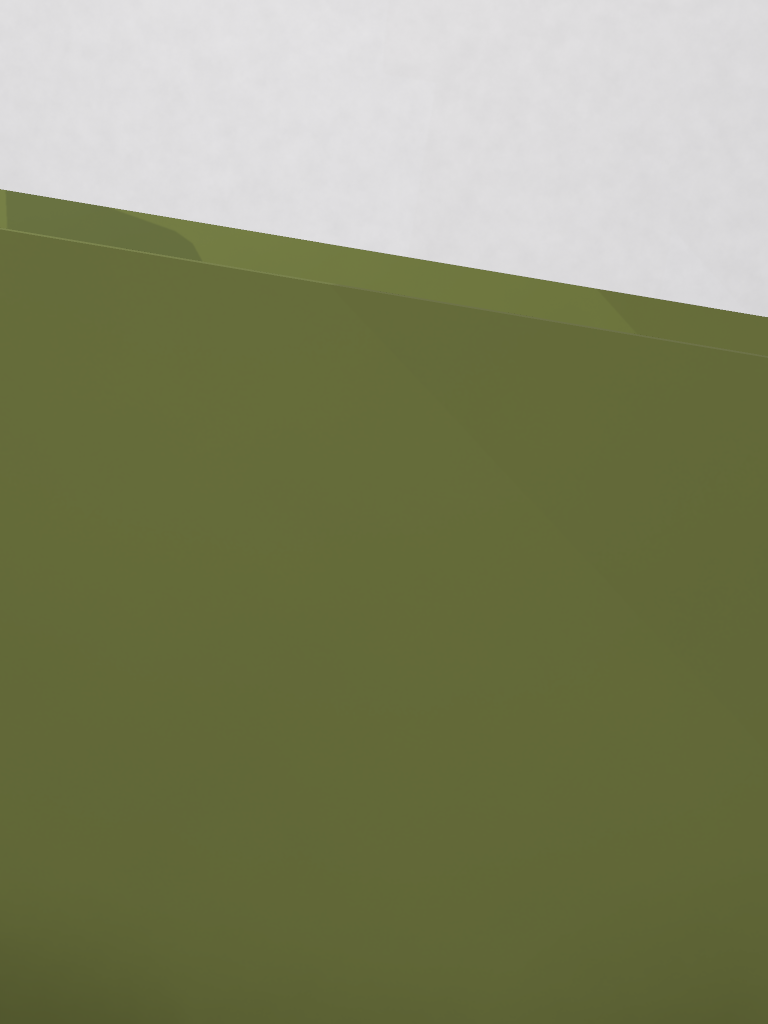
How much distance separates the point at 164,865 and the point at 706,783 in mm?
111

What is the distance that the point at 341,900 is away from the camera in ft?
0.85

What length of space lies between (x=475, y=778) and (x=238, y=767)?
0.05 meters

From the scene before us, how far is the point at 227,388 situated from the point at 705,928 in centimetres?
14.4

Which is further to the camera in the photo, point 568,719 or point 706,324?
point 706,324

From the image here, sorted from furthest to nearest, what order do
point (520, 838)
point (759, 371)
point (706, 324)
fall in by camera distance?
point (706, 324)
point (520, 838)
point (759, 371)

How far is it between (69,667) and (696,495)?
0.13 meters

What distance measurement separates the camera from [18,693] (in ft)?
0.83

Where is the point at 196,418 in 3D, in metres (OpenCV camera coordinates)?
(-0.035, -0.018, 0.238)

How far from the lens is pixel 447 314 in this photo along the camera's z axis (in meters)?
0.23

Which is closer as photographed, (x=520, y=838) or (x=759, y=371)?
(x=759, y=371)

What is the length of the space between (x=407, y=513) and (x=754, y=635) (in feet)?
0.23

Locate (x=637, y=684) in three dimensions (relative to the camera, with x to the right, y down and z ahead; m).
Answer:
(0.049, 0.034, 0.245)

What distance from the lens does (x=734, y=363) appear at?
0.758 ft

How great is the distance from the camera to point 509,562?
0.24 meters

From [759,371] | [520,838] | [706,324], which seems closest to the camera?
[759,371]

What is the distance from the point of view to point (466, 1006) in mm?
262

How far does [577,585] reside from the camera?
241 millimetres

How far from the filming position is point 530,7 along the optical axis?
3.11 metres

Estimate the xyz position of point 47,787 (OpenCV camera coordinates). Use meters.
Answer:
(-0.068, 0.056, 0.256)

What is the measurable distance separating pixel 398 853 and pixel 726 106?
3.17m

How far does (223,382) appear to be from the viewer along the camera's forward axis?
23.7 cm
